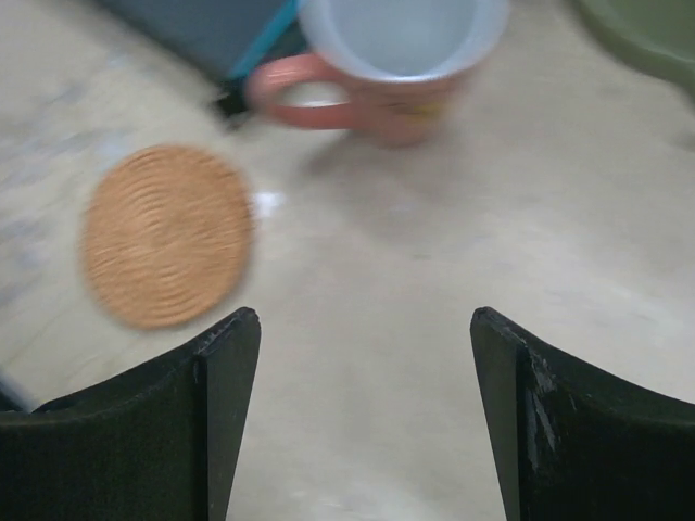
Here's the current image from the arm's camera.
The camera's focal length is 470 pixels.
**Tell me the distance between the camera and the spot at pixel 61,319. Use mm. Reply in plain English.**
The image puts the spot at pixel 61,319 at a depth of 295 millimetres.

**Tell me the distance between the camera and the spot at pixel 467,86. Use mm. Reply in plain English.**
The image puts the spot at pixel 467,86 at a depth of 303 millimetres.

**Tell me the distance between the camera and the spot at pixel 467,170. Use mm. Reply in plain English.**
The image puts the spot at pixel 467,170 at a depth of 293 millimetres.

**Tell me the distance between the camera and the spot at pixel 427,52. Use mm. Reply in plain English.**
The image puts the spot at pixel 427,52 at a depth of 231 millimetres.

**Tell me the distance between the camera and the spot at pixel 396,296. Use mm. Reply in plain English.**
The image puts the spot at pixel 396,296 at a depth of 282 millimetres.

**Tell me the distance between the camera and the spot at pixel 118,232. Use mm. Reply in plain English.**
The image puts the spot at pixel 118,232 at a depth of 295 millimetres.

